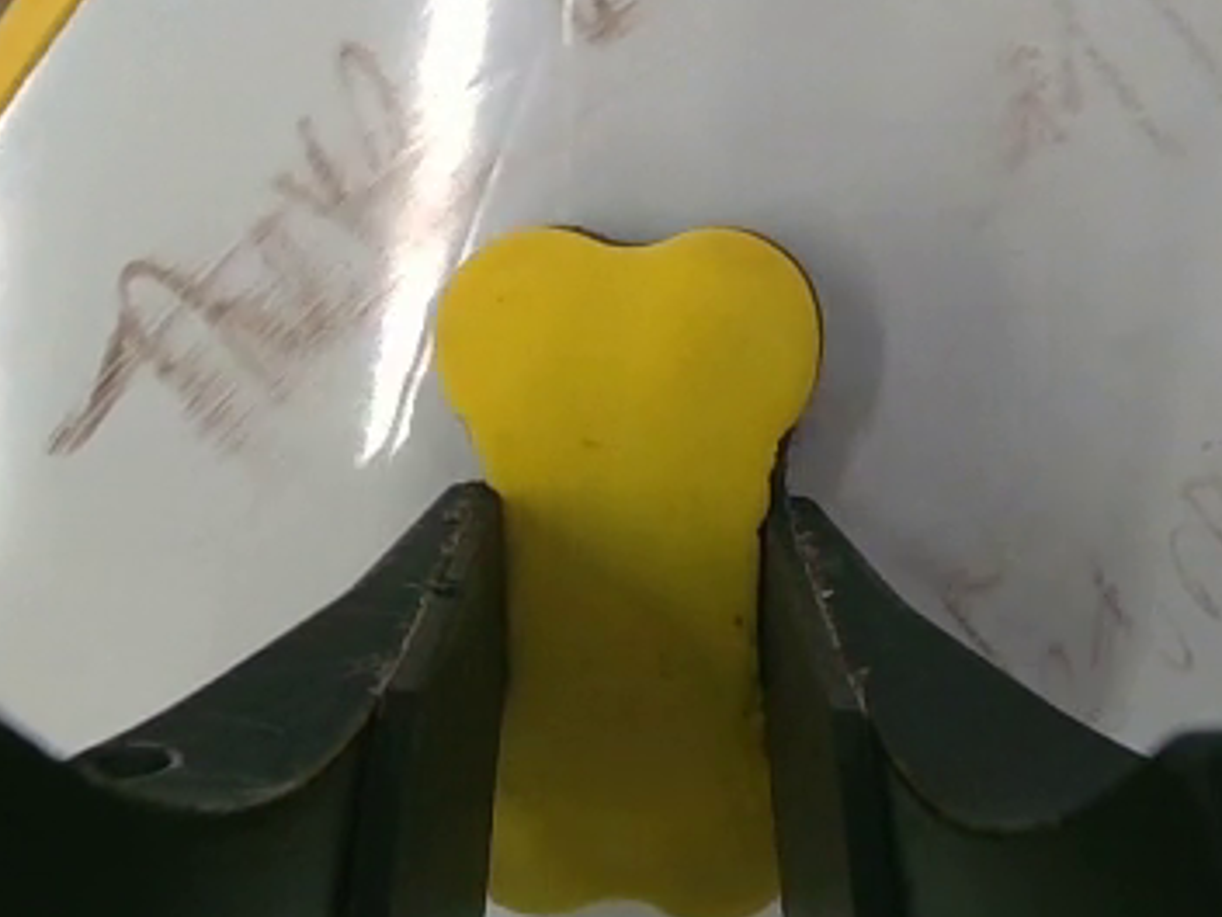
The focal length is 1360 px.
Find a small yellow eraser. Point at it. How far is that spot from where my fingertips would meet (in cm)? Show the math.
Where the fingertips would meet: pixel (639, 534), depth ≈ 14.9 cm
Small yellow eraser: pixel (633, 380), depth ≈ 12.9 cm
Forward = object depth − fingertip depth = 12.9 − 14.9 = -2.0 cm
Right of the fingertips ≈ 0.0 cm
Down from the fingertips ≈ -1.7 cm
Total distance = √(forward² + right² + down²) = √((-2.0)² + 0.0² + (-1.7)²) = 2.6 cm
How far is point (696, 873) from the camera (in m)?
0.137
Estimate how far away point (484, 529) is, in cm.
12.9
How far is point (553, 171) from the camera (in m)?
0.159
